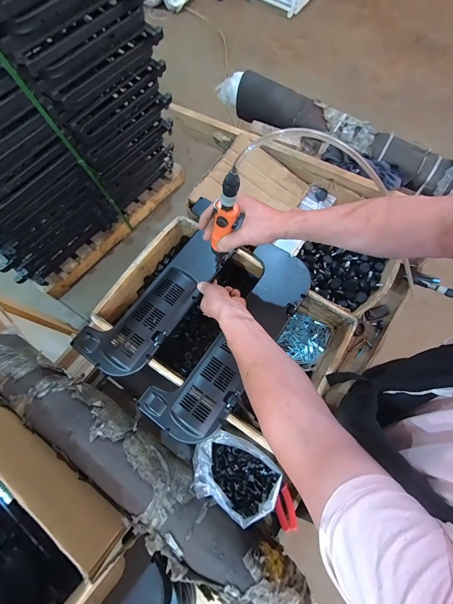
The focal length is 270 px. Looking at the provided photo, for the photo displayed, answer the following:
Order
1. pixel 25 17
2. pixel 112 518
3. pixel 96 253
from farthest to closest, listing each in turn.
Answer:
pixel 96 253 > pixel 25 17 > pixel 112 518

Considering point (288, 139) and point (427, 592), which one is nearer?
point (427, 592)

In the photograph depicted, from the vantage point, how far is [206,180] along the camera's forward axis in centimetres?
77.5

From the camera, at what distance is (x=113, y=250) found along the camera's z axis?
161.9cm

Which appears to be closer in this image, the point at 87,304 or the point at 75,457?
the point at 75,457

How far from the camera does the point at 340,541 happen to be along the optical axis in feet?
0.749

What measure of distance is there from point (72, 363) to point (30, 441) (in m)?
0.295

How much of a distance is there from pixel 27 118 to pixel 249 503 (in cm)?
129.7

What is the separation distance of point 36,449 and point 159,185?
5.023 feet

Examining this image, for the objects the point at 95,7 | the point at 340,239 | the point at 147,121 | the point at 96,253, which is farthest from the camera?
the point at 96,253

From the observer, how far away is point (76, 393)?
558 millimetres

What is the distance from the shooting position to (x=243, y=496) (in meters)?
0.536

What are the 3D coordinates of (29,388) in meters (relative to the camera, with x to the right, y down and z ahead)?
(-0.406, 0.179, 0.552)

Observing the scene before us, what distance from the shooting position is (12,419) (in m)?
0.539

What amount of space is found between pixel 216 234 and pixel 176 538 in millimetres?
548

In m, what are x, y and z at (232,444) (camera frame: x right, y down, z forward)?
(0.011, 0.286, 0.541)

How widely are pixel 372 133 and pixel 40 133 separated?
1.110m

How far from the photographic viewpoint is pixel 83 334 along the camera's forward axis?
0.593 metres

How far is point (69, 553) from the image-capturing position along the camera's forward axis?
39.9 cm

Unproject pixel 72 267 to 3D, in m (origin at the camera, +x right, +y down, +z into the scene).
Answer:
(-0.847, -0.190, 1.481)

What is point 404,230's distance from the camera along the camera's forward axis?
1.310ft

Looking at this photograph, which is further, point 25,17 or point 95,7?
point 95,7

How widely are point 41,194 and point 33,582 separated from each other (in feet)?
4.055
